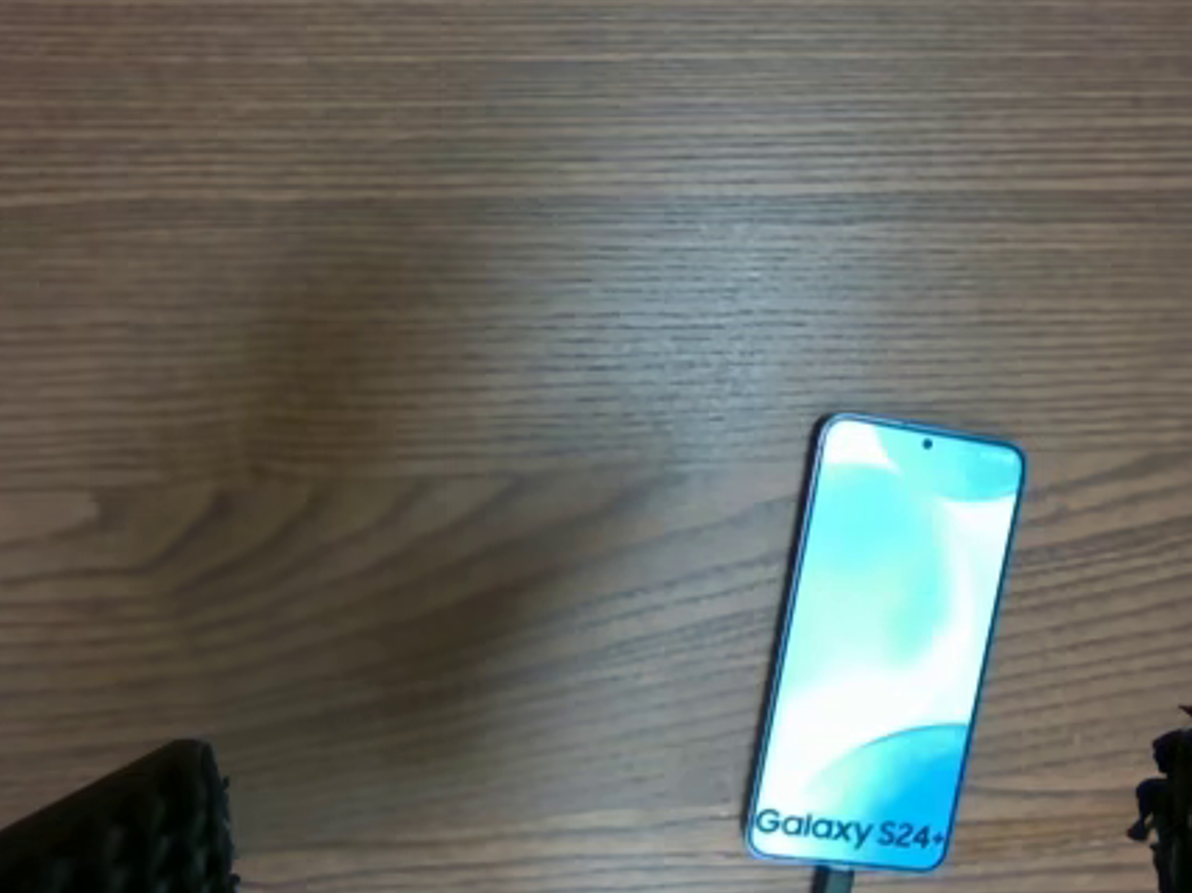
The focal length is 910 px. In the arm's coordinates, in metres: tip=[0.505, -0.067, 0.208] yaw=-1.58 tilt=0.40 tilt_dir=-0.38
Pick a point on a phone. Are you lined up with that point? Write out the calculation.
Phone: pixel (917, 486)
Spot straight below the gripper: (566, 520)
Offset right in the picture: about 0.119 m
Offset up in the picture: about 0.011 m
Picture right, in the arm's axes = (cos(yaw), sin(yaw)) = (cos(-1.58), sin(-1.58)) = (-0.009, -1.000)
Picture up, in the arm's axes = (-sin(yaw), cos(yaw)) = (1.000, -0.009)
Move = offset right * picture right + offset up * picture up = 0.119 * (-0.009, -1.000) + 0.011 * (1.000, -0.009) = (0.010, -0.119) m
Goal = tip + move = (0.505, -0.067) + (0.010, -0.119) = (0.515, -0.186) m
Length of the move = sqrt(0.010^2 + (-0.119)^2) = 0.119 m
Lined up (within 0.02 m)? 0.119 >= 0.02, so no
